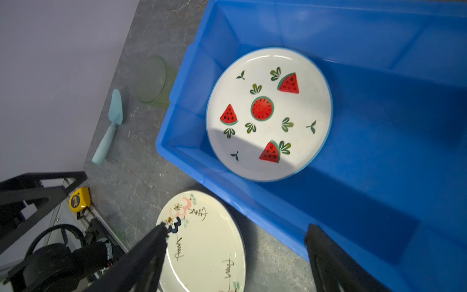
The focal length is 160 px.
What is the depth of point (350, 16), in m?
0.172
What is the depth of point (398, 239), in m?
0.200
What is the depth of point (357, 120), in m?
0.232
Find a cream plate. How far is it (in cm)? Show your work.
Location: (270, 113)
Opposite edges: (214, 86), (324, 142)
Span in pixels = sqrt((324 - 214)**2 + (142 - 86)**2) = 123 px
Physical span ~ 20.4 cm
Depth = focal length * physical span / span in pixels = 160 * 20.4 / 123 = 26.5 cm
